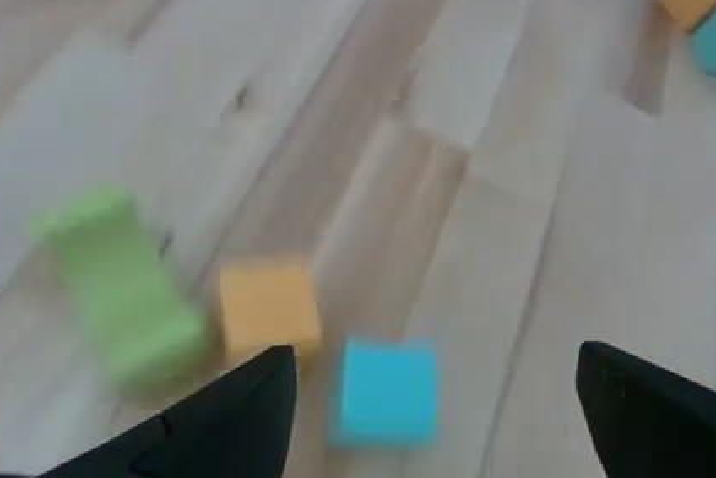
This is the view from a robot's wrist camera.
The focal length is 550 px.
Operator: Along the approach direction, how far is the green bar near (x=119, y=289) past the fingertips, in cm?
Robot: About 6.8 cm, forward only.
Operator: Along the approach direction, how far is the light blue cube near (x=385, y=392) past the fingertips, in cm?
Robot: About 4.8 cm, forward only.
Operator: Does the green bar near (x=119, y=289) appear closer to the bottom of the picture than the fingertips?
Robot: No.
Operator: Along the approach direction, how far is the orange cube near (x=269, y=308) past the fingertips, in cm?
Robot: About 5.9 cm, forward only.
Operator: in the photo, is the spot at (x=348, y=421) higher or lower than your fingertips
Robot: In the photo, the spot at (x=348, y=421) appears lower than the fingertips.
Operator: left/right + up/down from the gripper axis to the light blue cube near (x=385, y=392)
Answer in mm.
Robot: The gripper should go 11 mm left and 36 mm down.
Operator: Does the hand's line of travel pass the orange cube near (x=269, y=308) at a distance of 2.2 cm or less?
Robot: No.
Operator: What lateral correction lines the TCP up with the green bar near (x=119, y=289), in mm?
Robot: Should be 97 mm left.
